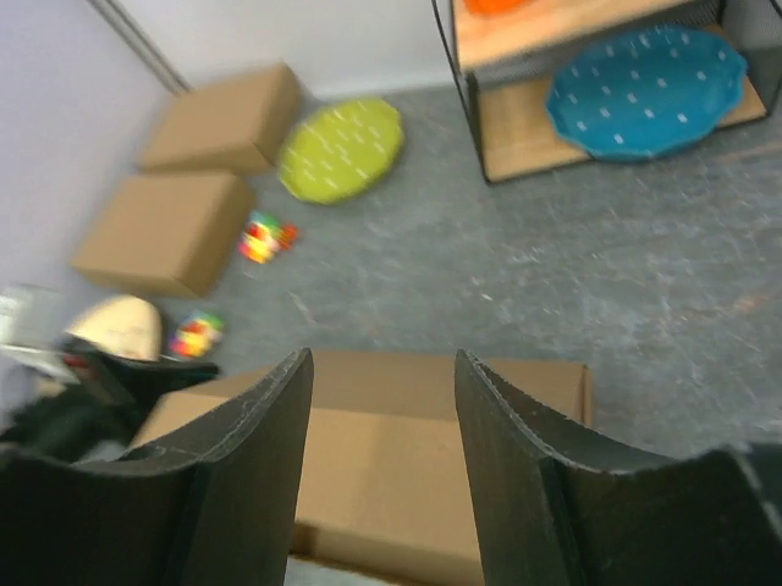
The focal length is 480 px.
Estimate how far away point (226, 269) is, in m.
0.693
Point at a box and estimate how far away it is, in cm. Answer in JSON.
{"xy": [164, 237], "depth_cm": 68.0}
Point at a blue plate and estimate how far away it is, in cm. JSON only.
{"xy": [648, 92], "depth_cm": 53.3}
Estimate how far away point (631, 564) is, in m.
0.049
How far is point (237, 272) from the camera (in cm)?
68.1
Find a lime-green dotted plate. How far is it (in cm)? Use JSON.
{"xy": [346, 147], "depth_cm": 71.0}
